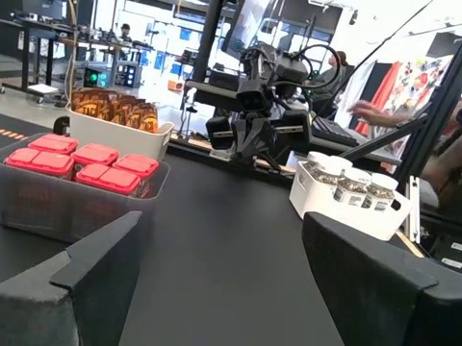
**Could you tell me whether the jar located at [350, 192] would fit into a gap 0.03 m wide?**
no

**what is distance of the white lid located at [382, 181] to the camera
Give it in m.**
It's 0.578 m away.

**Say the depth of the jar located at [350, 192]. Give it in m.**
Its depth is about 0.558 m.

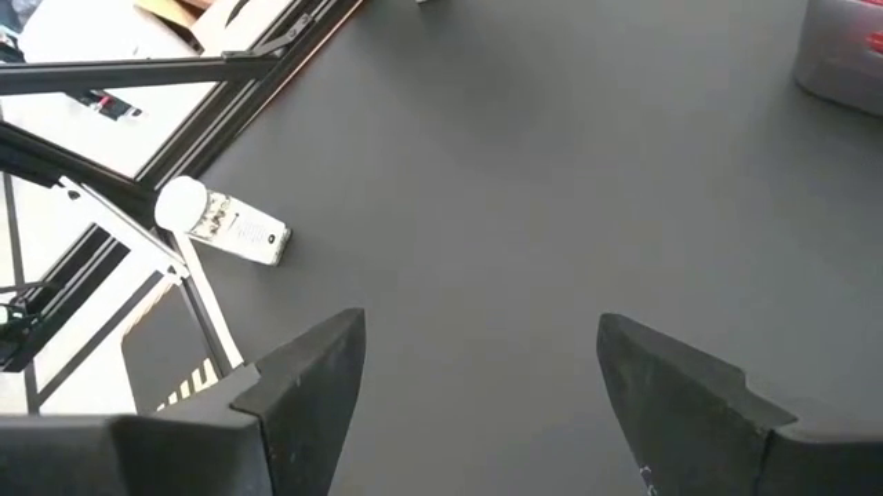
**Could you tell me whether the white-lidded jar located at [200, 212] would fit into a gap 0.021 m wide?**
no

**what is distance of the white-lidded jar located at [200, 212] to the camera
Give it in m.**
It's 0.354 m away.

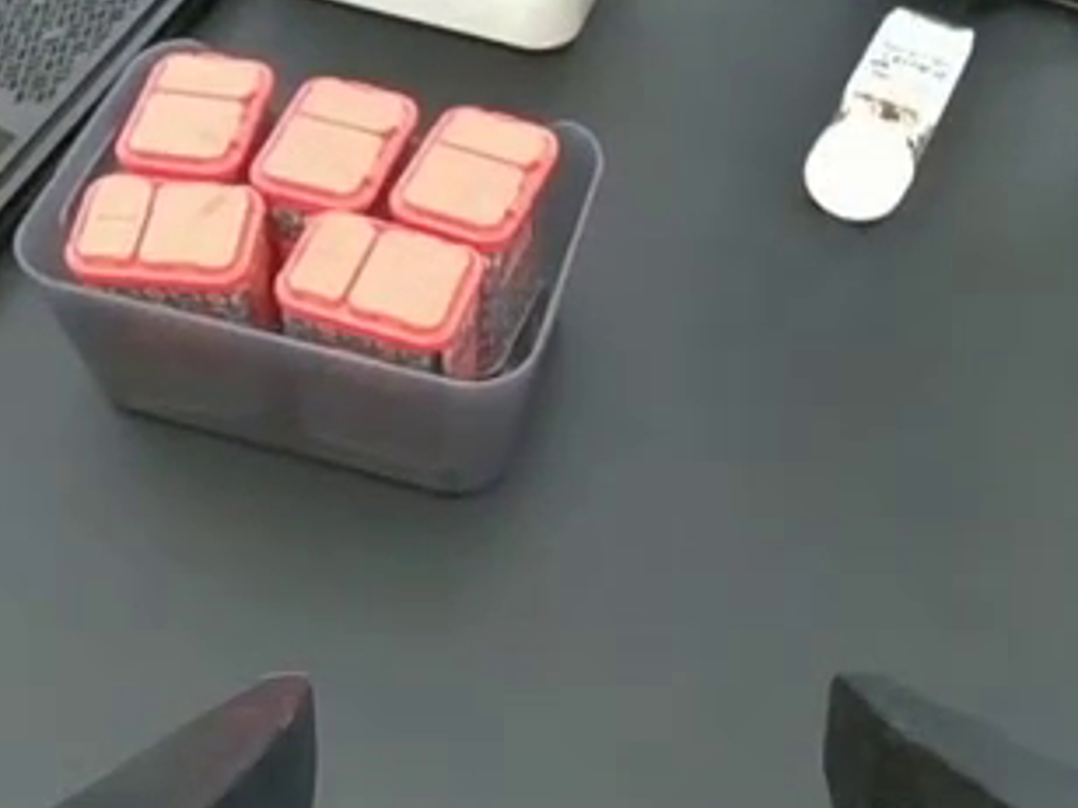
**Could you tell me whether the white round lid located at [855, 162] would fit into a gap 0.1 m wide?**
yes

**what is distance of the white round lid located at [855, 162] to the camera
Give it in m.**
It's 0.520 m away.

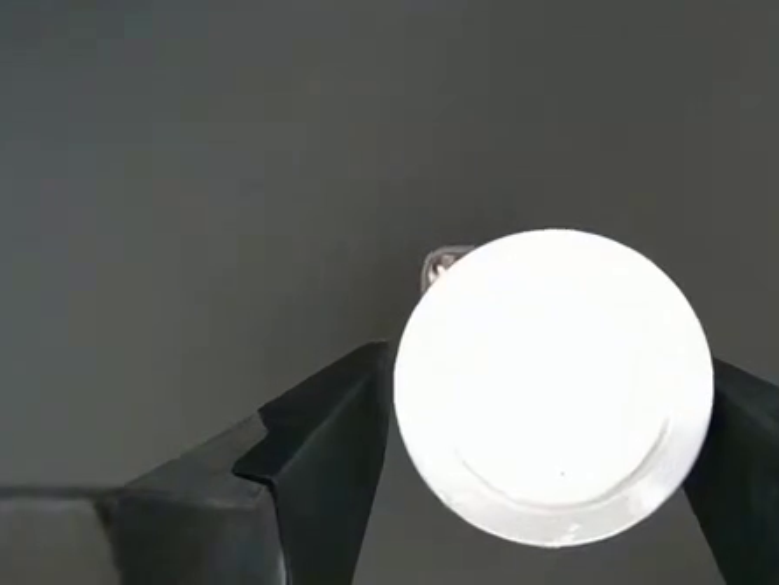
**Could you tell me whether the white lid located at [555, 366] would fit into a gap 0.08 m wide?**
yes

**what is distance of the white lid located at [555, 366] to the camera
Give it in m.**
It's 0.081 m away.

